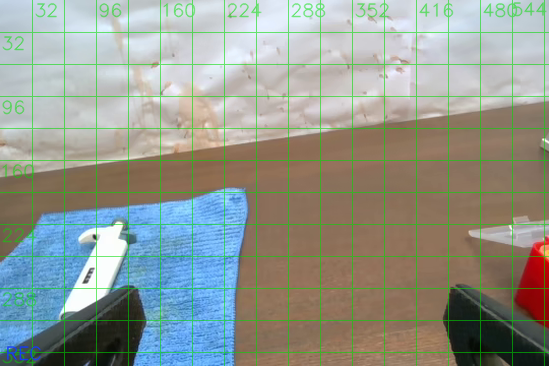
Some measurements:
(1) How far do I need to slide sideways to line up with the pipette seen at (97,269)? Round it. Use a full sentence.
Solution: To be in line with the pipette seen at (97,269), the fingertips should slide 0.21 metres to the left.
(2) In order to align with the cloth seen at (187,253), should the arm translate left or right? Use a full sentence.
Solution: In this image, the cloth seen at (187,253) sits on the gripper's left.
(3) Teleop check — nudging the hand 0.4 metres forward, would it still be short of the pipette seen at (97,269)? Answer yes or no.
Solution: No.
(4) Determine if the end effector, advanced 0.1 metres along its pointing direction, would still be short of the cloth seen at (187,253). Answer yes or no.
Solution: Yes.
